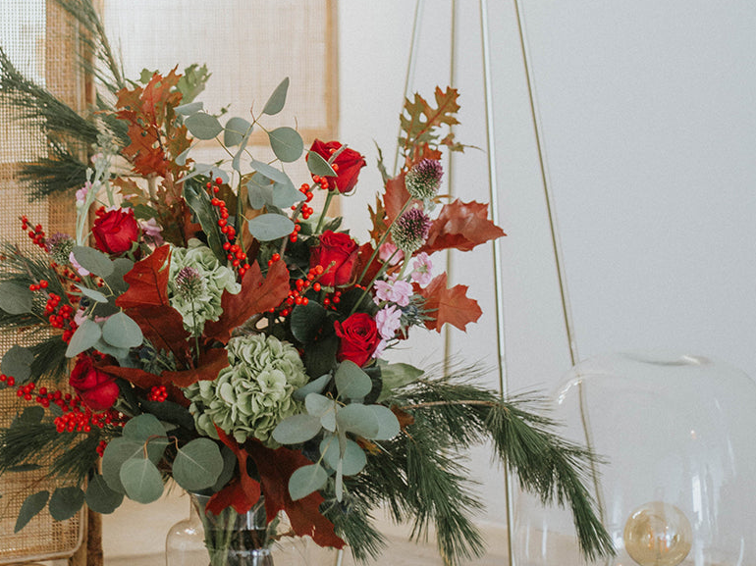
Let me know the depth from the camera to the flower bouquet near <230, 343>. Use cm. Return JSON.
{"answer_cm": 161.7}

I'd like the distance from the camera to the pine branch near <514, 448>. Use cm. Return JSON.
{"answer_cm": 173.0}

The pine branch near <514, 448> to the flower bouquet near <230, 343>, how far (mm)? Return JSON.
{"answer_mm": 315}

